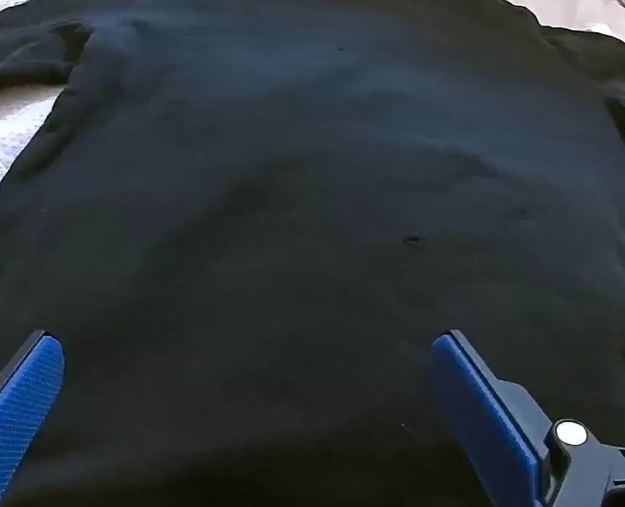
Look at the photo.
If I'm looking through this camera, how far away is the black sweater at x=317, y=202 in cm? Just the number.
19.6

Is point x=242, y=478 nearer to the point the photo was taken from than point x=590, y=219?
Yes.

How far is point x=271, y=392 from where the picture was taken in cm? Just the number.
15.1

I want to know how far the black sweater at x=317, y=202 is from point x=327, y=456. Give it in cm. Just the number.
10.6

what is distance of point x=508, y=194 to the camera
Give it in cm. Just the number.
22.2

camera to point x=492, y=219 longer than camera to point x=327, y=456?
Yes.

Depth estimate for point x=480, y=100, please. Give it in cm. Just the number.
26.6

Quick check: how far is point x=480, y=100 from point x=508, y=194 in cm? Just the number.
8.1

